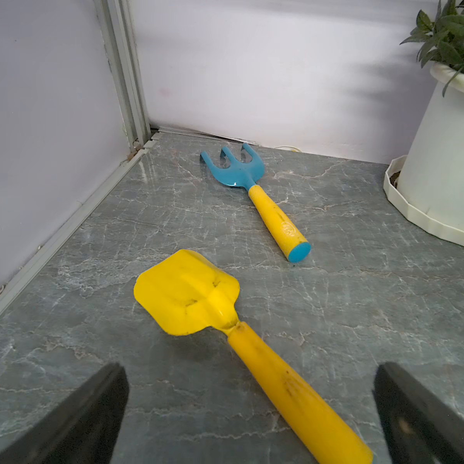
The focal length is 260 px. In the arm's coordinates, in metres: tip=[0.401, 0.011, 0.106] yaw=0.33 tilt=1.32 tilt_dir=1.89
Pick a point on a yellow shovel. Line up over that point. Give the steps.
Yellow shovel: at (187, 294)
Where the gripper would land: (237, 443)
Offset right in the image ≈ -0.041 m
Offset up in the image ≈ 0.081 m
Image right, in the arm's axes = (cos(yaw), sin(yaw)) = (cos(0.33), sin(0.33)) = (0.946, 0.324)
Image up, in the arm's axes = (-sin(yaw), cos(yaw)) = (-0.324, 0.946)
Move = offset right × image right + offset up × image up = -0.041 × (0.946, 0.324) + 0.081 × (-0.324, 0.946) = (-0.065, 0.063) m
Goal = tip + move = (0.401, 0.011) + (-0.065, 0.063) = (0.336, 0.074) m
Length of the move = √((-0.065)² + 0.063²) = 0.091 m
Lined up already (within 0.02 m)? 0.091 ≥ 0.02, so no
